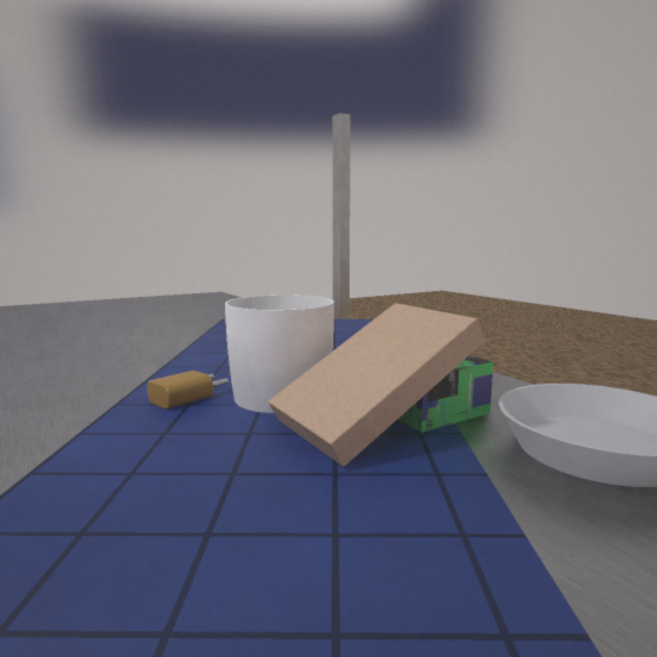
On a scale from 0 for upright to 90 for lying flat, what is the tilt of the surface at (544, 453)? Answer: roughly 30 degrees
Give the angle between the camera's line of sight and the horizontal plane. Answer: roughly 11 degrees
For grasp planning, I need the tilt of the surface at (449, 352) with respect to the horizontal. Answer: roughly 89 degrees
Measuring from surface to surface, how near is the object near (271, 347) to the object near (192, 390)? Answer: roughly 0.3 inches
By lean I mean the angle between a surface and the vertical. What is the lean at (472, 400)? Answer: roughly 0 degrees
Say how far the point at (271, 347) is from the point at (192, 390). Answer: roughly 3.0 inches
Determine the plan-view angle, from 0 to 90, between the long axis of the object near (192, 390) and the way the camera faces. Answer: roughly 41 degrees
